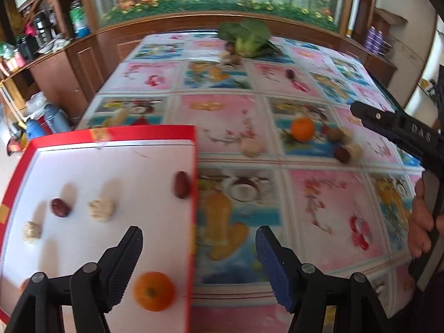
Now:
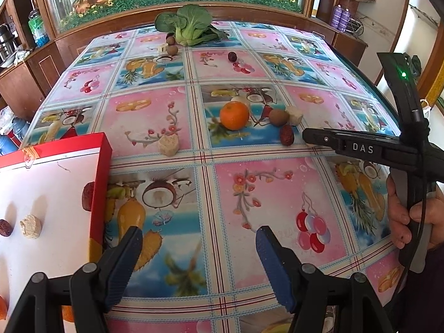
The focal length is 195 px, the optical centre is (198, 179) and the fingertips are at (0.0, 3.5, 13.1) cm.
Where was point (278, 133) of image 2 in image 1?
[334, 149]
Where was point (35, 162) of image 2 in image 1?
[107, 144]
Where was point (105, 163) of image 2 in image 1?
[194, 155]
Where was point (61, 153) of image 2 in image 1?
[140, 139]
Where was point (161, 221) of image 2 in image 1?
[247, 214]
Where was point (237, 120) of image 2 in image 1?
[306, 134]
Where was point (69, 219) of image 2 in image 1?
[153, 205]
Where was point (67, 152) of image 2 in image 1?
[148, 139]
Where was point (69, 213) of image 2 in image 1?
[151, 199]
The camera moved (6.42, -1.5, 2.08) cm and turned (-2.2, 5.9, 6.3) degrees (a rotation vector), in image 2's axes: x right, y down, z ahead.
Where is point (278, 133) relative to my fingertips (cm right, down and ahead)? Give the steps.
In image 1: (334, 149)
Lens distortion: too large to triangulate
Estimated depth: about 21.9 cm
Right of the camera: about 9.8 cm
Down from the camera: about -5.7 cm
Offset = (right, down, depth) - fingertips = (9.8, -5.7, 21.9) - (0.0, 3.5, 13.1) = (9.8, -9.2, 8.8) cm
Would closing now pinch that exact spot? no
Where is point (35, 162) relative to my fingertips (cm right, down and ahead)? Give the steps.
In image 1: (107, 144)
Lens distortion: too large to triangulate
Estimated depth: about 18.4 cm
Right of the camera: about -20.9 cm
Down from the camera: about -2.2 cm
Offset = (right, down, depth) - fingertips = (-20.9, -2.2, 18.4) - (0.0, 3.5, 13.1) = (-20.9, -5.7, 5.3) cm
Would closing now pinch that exact spot? no
